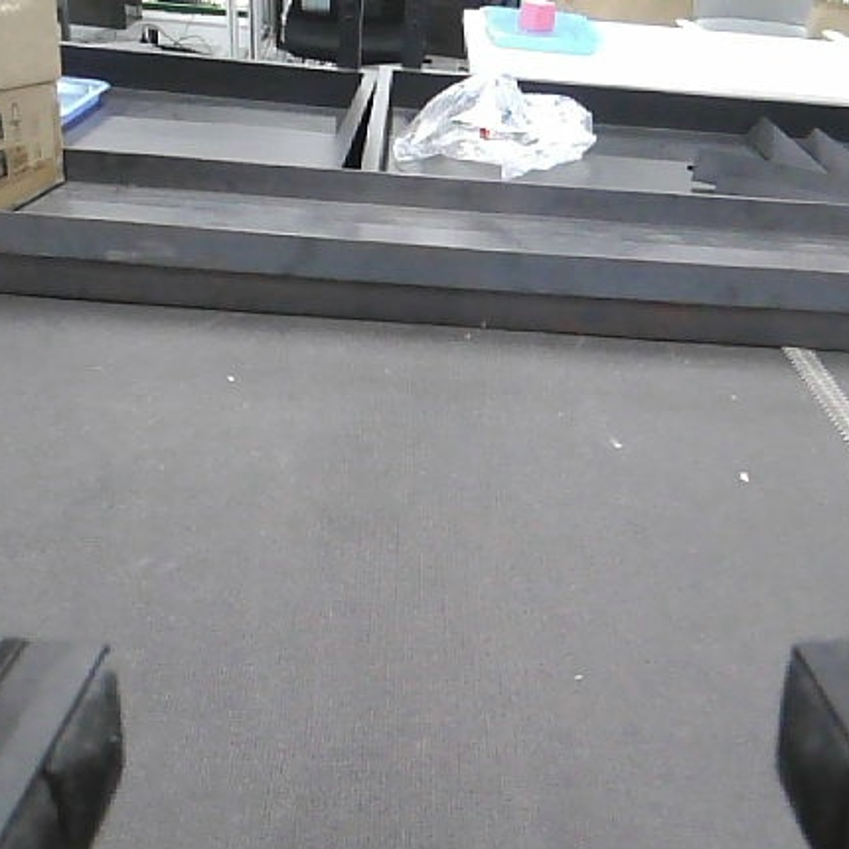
1. Give me the longest visible dimension of the crumpled plastic bag. Reply in plain English.
The real-world length of the crumpled plastic bag comes to approximately 1.0 ft.
